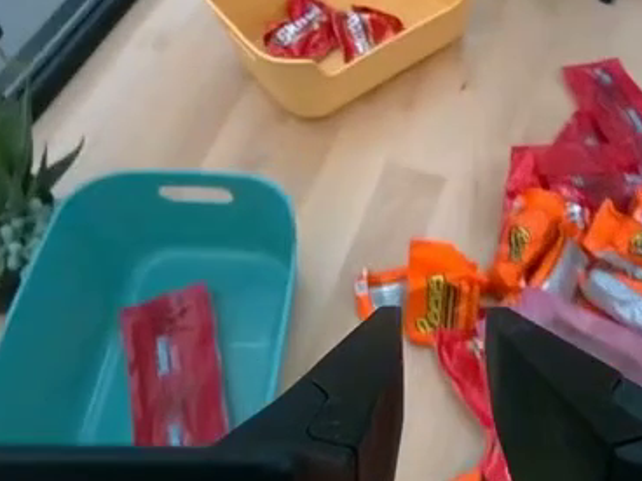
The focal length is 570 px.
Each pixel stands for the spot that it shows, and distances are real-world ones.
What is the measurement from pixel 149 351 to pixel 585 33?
435 millimetres

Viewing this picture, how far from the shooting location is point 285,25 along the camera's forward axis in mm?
495

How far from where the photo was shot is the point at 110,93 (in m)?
0.517

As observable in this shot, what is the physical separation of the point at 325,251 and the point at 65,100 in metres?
0.282

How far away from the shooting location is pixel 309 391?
0.230 ft

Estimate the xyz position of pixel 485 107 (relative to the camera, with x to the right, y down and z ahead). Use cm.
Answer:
(13.5, -10.9, 44.8)

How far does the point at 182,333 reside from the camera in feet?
1.248

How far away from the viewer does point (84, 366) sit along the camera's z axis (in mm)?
372

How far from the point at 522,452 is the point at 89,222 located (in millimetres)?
340

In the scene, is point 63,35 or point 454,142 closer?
point 454,142

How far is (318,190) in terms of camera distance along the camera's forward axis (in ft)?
1.420

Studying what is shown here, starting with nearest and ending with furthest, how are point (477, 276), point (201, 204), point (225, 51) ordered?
point (477, 276) < point (201, 204) < point (225, 51)

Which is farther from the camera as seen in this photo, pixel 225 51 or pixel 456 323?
pixel 225 51

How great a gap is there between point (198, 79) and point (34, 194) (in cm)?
18.6

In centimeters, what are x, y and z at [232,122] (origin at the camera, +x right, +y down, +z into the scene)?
(-7.0, -9.7, 47.9)

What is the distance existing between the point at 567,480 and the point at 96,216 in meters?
0.355

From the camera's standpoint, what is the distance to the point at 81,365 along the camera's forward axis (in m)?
0.371

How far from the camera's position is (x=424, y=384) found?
349 millimetres

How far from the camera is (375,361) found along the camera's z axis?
0.079 metres

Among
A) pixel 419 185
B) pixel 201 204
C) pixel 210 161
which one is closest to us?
pixel 201 204

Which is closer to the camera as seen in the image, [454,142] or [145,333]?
[145,333]

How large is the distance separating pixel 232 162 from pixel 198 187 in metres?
0.094

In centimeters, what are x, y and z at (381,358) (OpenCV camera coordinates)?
(0.9, 1.7, 8.0)
